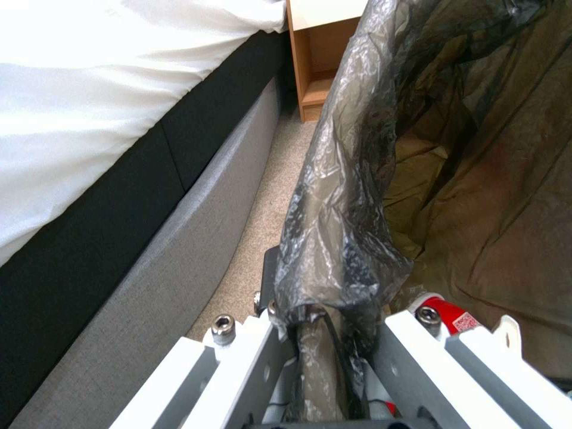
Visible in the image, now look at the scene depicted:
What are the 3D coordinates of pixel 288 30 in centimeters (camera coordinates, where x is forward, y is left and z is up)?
(111.0, -1.5, 53.9)

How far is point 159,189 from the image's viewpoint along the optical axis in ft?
1.563

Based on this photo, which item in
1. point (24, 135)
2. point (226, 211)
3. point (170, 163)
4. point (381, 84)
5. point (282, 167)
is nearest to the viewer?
point (381, 84)

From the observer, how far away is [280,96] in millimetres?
1133

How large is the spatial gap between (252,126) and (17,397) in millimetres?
588

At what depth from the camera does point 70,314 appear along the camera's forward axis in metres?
0.337

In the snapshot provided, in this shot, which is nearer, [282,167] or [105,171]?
[105,171]

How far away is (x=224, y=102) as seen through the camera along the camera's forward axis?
0.658 meters

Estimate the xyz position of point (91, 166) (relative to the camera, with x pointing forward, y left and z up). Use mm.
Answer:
(337, 228, 45)

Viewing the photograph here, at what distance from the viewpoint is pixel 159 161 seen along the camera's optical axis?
0.476 meters

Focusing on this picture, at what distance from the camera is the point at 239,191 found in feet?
2.303

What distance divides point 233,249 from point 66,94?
1.446ft

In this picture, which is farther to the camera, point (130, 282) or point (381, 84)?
point (130, 282)

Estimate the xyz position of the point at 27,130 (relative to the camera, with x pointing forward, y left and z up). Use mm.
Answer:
(274, 248, 62)

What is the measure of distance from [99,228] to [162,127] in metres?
0.170

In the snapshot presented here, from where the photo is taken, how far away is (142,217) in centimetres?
44.4

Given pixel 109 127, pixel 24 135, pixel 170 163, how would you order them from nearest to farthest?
pixel 24 135 → pixel 109 127 → pixel 170 163

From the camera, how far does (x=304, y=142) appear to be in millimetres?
1009

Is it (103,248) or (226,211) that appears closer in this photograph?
(103,248)

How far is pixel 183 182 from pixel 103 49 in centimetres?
21.6

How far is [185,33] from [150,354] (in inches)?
16.63

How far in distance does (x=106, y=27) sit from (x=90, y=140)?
114 millimetres

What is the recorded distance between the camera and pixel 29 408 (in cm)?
32.0
